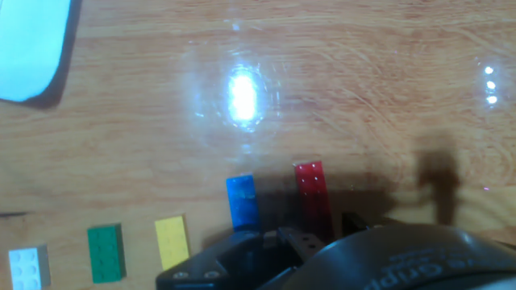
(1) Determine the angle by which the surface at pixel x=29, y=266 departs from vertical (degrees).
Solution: Around 89 deg
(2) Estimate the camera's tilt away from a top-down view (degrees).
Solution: Around 1 deg
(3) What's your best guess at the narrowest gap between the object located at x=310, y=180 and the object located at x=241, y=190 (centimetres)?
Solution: Around 2.6 cm
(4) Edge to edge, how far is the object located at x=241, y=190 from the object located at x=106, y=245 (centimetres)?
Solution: Around 6.5 cm
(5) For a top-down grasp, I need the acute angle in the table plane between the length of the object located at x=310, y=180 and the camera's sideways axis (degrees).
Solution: Around 79 deg
